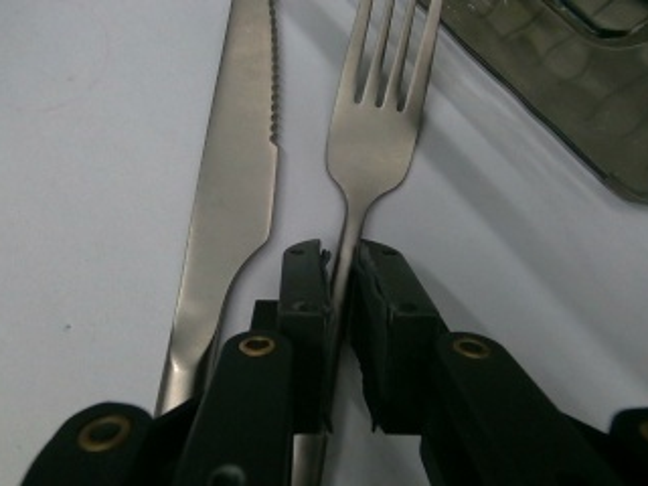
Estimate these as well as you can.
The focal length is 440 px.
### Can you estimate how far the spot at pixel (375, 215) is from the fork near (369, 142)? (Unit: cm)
I'd say 2.0 cm.

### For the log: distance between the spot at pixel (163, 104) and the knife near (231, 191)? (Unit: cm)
About 3.5 cm, straight-line.

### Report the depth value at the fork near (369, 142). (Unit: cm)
The fork near (369, 142) sits about 12.0 cm away.

